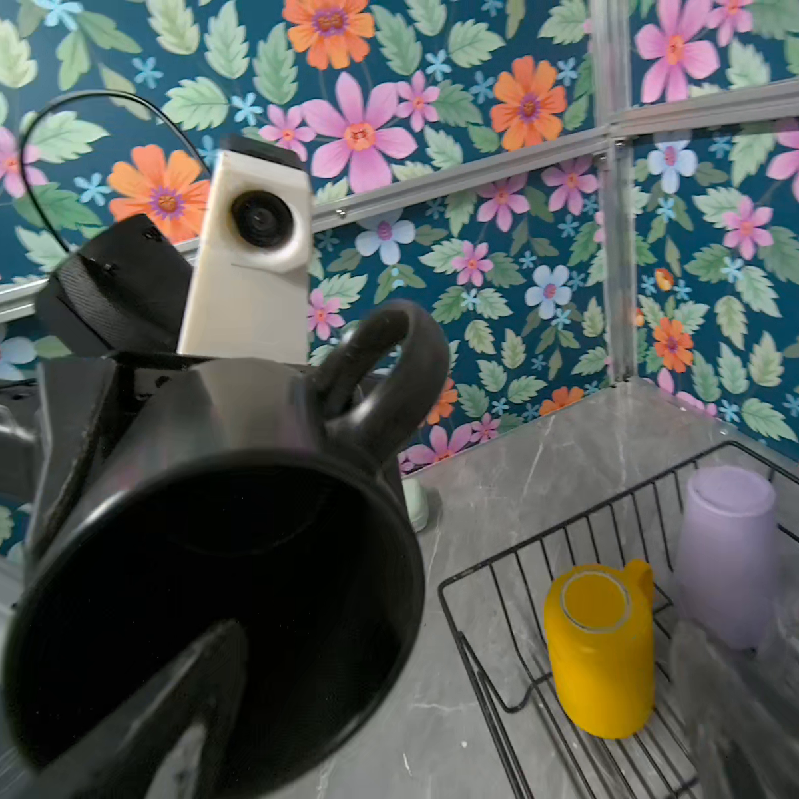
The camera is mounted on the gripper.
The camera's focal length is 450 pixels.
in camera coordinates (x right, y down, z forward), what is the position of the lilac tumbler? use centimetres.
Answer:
(21.5, 12.6, 35.3)
